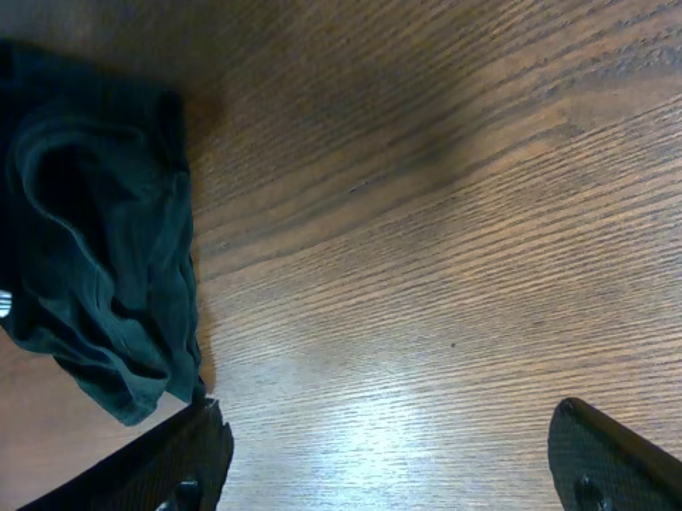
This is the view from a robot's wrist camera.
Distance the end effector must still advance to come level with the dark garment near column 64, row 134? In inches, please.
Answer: Roughly 4.0 inches
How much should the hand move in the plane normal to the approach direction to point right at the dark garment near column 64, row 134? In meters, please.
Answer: 0.121 meters to the left, then 0.041 meters up
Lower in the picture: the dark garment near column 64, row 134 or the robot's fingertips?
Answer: The robot's fingertips
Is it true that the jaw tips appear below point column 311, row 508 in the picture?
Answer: No
